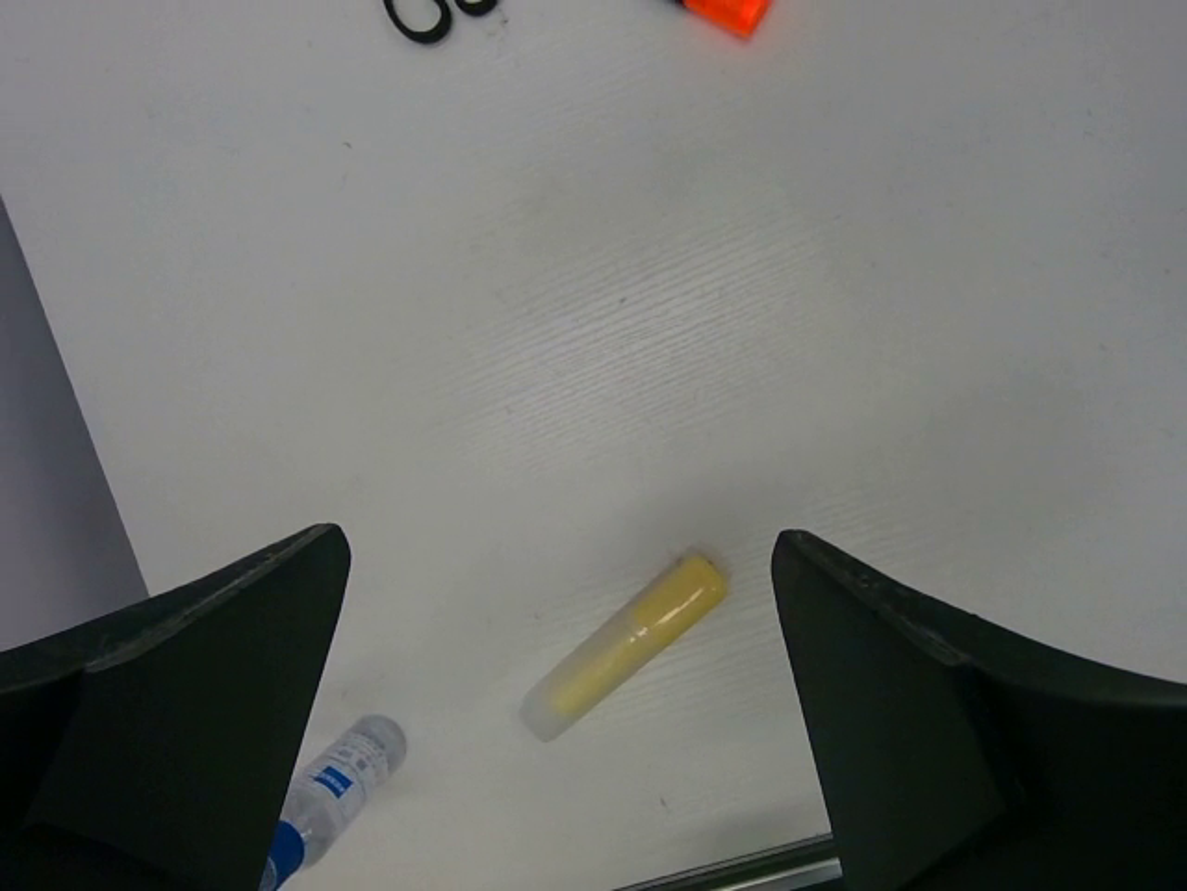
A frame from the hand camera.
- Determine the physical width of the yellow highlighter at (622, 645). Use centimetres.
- 2.6 cm
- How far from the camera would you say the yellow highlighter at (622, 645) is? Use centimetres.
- 33.6 cm
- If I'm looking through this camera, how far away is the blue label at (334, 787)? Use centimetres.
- 30.9 cm
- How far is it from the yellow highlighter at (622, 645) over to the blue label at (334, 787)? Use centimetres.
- 13.9 cm
